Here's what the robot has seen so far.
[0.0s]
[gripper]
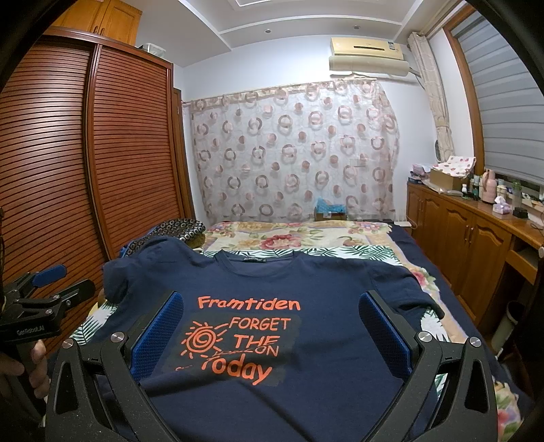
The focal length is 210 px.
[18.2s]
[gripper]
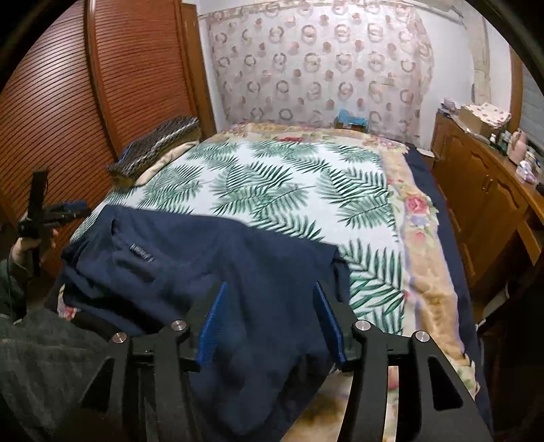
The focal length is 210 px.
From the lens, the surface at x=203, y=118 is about 142 centimetres away.
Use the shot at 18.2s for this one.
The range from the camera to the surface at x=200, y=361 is 6 centimetres.
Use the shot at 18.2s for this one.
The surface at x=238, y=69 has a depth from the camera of 175 centimetres.
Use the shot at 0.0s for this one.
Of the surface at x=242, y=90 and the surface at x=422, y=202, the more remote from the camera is the surface at x=242, y=90.
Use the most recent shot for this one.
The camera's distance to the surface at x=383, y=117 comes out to 162 centimetres.
